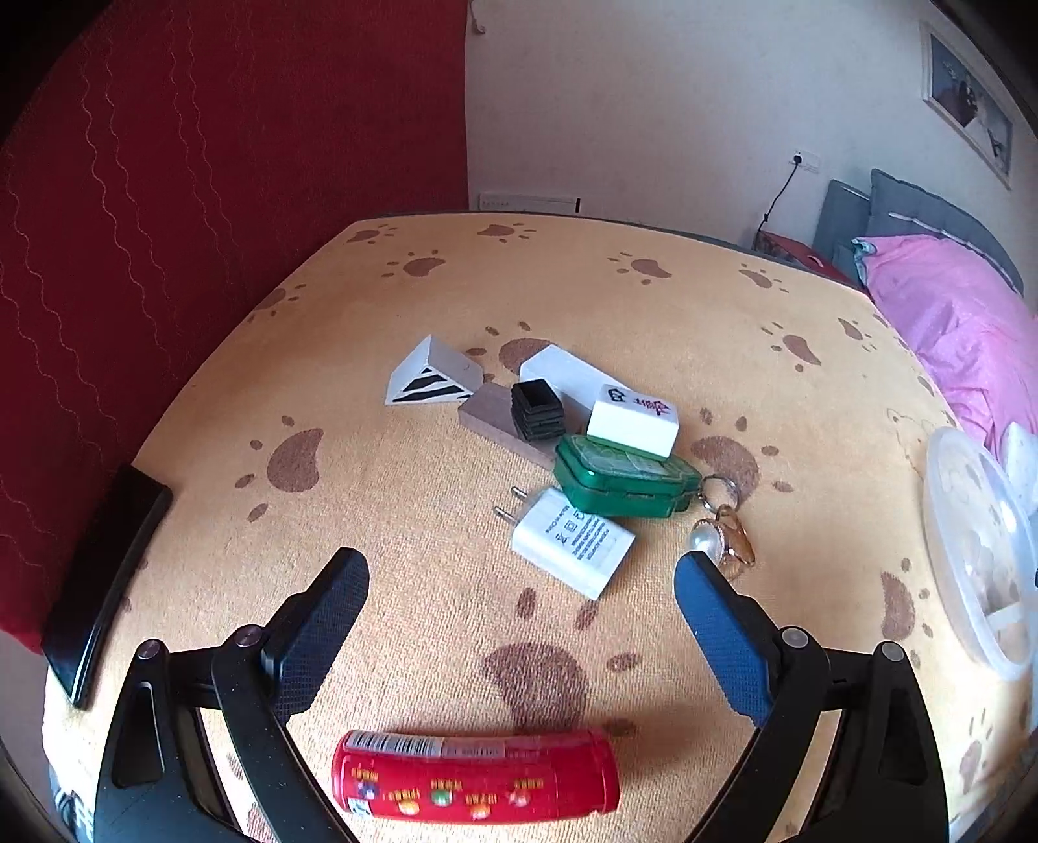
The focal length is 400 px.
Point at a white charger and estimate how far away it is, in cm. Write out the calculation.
Location: (582, 548)
Opposite edges: (521, 512), (616, 569)
Apparent span = sqrt((616 - 521)^2 + (569 - 512)^2) = 111 px
True span: about 4.4 cm
Depth = focal length * true span / apparent span = 400 * 4.4 / 111 = 15.9 cm
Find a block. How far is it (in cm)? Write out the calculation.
Location: (434, 373)
Opposite edges: (431, 336), (434, 402)
Apparent span = sqrt((434 - 431)^2 + (402 - 336)^2) = 66 px
True span: about 3.8 cm
Depth = focal length * true span / apparent span = 400 * 3.8 / 66 = 23.0 cm
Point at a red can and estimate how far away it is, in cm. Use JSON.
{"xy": [427, 779], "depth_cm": 8.6}
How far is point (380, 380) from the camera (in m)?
0.240
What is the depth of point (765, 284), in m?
0.362
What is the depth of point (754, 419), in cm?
22.6
